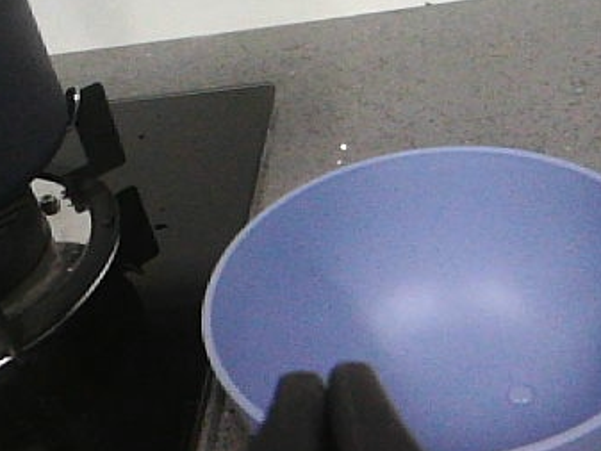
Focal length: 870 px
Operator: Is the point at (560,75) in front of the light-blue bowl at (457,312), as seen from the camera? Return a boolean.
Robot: False
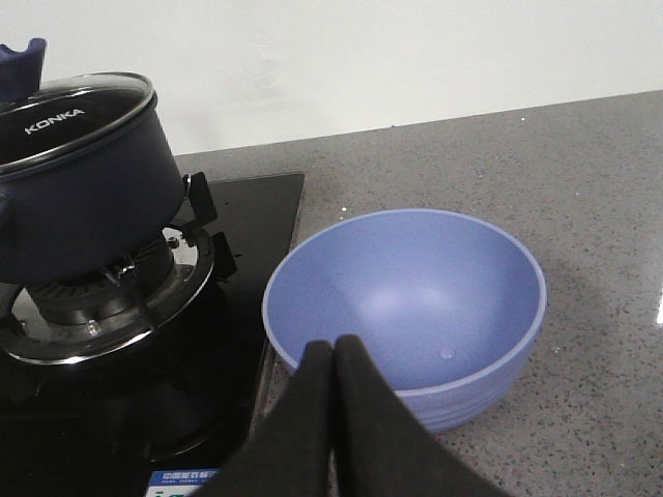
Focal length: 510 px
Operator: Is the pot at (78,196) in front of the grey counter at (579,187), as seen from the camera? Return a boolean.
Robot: True
